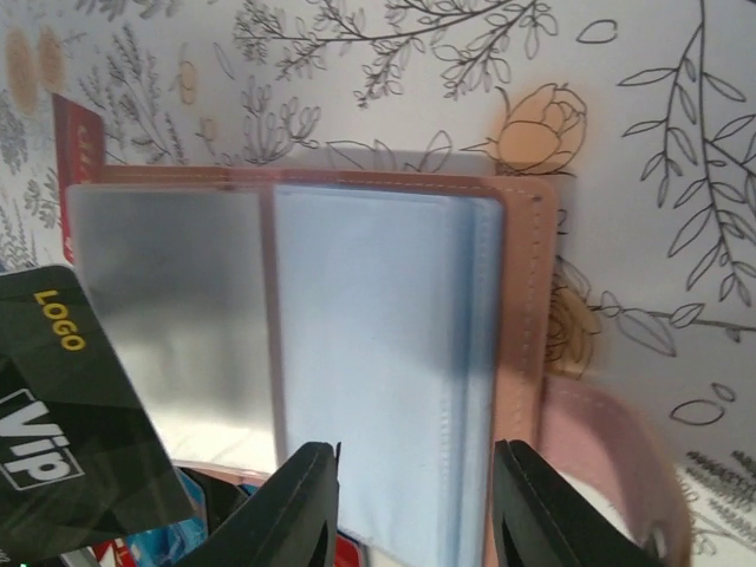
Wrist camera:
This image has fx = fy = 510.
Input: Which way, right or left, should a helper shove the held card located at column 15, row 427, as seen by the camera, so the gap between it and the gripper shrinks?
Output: right
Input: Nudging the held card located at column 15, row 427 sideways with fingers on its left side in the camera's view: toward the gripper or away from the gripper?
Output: toward the gripper
